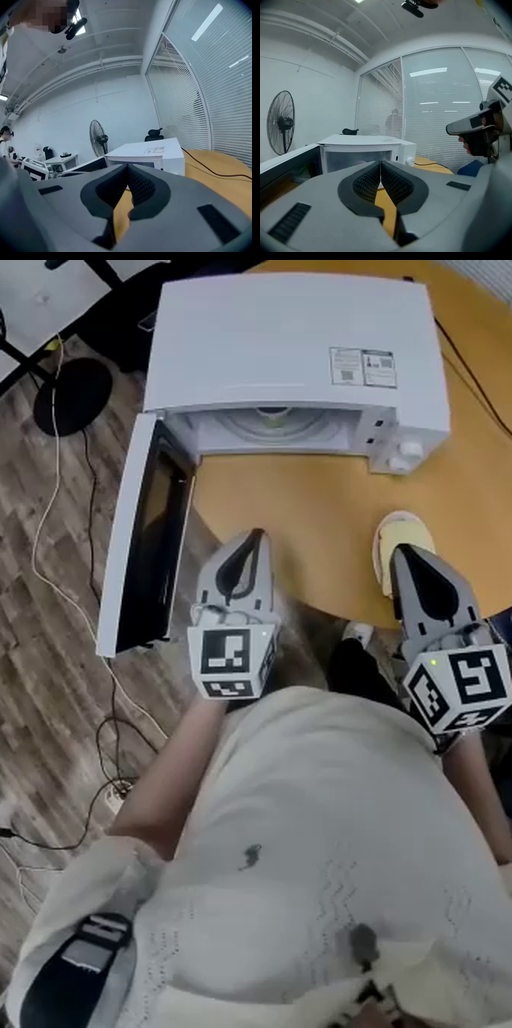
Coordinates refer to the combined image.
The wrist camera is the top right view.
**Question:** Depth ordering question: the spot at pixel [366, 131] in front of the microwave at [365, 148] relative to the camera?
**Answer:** no

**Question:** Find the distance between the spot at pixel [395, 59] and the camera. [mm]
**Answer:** ~1203 mm

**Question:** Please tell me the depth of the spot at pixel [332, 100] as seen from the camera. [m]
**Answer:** ~1.358 m

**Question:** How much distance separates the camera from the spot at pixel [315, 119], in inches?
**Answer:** ~42.7 in

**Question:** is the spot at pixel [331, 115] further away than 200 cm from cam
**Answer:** no

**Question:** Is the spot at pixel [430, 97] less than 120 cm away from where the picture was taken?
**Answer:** yes

